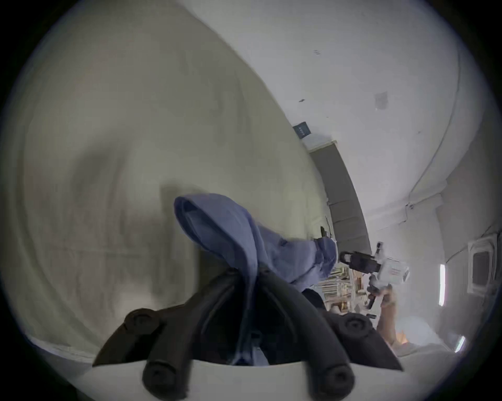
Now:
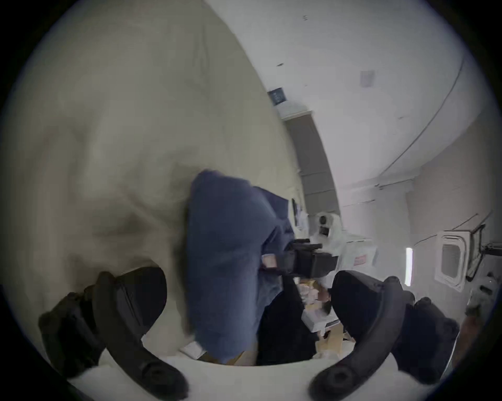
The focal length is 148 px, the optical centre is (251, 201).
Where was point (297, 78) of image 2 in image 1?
[318, 111]
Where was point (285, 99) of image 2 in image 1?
[309, 132]
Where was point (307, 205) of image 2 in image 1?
[336, 232]
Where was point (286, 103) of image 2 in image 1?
[311, 135]
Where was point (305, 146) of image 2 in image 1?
[332, 175]
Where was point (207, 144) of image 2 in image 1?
[257, 192]
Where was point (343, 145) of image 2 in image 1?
[369, 168]
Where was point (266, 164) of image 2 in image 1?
[296, 199]
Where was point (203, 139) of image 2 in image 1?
[255, 188]
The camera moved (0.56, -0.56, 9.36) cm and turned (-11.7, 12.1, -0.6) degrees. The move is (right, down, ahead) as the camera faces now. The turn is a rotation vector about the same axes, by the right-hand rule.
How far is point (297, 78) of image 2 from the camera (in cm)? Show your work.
Same point in image 1: (318, 111)
Lens distortion: too large to triangulate
Depth by eye ≈ 89.8 cm
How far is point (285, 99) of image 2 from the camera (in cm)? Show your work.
Same point in image 1: (309, 132)
Lens distortion: too large to triangulate
Depth by eye ≈ 114.1 cm
